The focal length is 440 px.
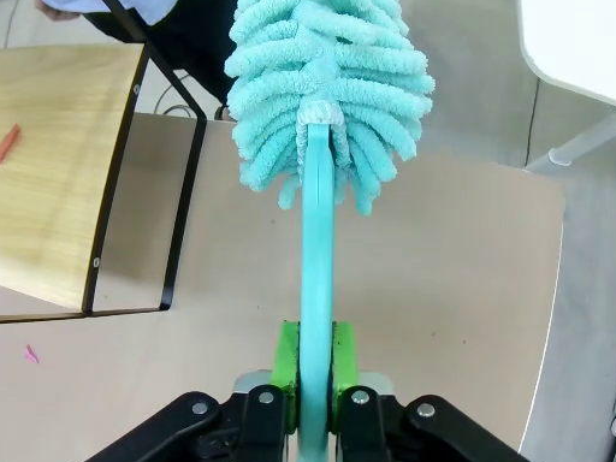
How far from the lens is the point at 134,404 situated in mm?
431

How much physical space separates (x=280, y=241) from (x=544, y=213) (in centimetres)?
26.1

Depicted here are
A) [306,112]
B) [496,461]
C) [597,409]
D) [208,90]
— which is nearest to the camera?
[496,461]

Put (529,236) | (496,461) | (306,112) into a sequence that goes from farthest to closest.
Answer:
1. (529,236)
2. (306,112)
3. (496,461)

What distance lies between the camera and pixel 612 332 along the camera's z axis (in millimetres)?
1060

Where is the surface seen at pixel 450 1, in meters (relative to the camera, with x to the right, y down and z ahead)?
(0.462, -0.718, 1.211)

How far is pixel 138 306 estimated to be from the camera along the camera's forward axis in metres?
0.445

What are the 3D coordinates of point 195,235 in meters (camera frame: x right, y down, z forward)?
(-0.116, 0.005, 0.442)

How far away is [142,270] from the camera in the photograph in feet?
1.470

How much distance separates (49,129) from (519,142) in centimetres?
116.8

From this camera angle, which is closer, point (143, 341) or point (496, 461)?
point (496, 461)

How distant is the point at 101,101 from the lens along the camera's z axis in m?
0.295

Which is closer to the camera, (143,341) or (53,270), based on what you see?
(53,270)

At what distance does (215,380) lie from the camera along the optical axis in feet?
1.376

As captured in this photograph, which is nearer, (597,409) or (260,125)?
(260,125)

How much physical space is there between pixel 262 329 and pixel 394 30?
34.0cm

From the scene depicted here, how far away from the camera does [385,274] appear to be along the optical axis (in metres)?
0.405

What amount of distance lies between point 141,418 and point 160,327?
0.353ft

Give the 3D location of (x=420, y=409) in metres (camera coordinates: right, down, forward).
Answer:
(0.028, 0.043, 0.099)

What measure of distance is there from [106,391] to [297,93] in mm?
449

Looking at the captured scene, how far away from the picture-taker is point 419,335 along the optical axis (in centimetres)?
39.2

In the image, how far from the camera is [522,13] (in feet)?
1.325

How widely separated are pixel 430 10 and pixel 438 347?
118.1cm
